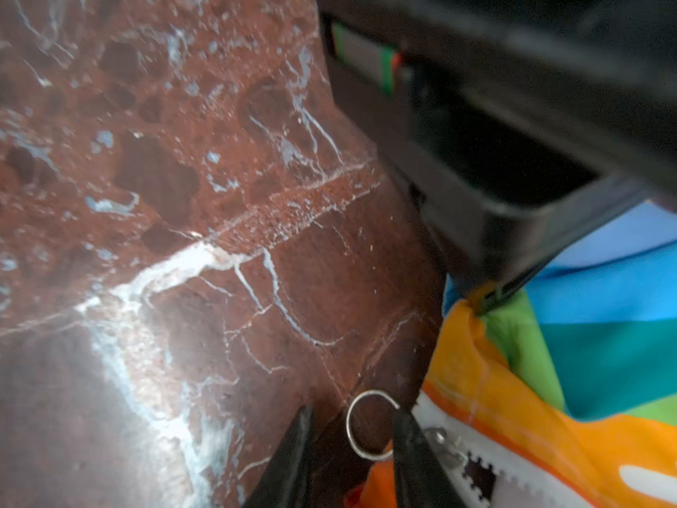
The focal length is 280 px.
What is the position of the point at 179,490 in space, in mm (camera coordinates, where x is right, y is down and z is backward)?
(-50, 69, -91)

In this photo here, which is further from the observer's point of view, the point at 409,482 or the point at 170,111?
the point at 170,111

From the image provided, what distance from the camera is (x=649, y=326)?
0.094 meters

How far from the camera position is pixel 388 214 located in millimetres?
124

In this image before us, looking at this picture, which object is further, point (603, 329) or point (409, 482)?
point (603, 329)

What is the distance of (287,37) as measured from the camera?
0.442 ft

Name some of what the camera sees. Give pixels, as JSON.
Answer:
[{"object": "slider", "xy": [446, 443]}]

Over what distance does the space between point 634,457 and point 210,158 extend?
0.188 meters

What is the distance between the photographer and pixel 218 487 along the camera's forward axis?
0.093 meters

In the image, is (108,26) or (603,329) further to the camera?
(108,26)

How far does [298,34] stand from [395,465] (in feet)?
0.556

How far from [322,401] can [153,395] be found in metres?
0.056

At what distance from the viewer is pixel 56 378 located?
0.093 metres

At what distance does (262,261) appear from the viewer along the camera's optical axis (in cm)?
11.1

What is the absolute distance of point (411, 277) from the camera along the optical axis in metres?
0.120

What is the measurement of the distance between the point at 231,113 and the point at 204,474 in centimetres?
12.5

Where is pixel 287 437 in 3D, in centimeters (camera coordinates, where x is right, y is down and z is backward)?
(-1.4, 4.6, -7.8)

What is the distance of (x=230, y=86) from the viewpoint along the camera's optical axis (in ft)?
0.408
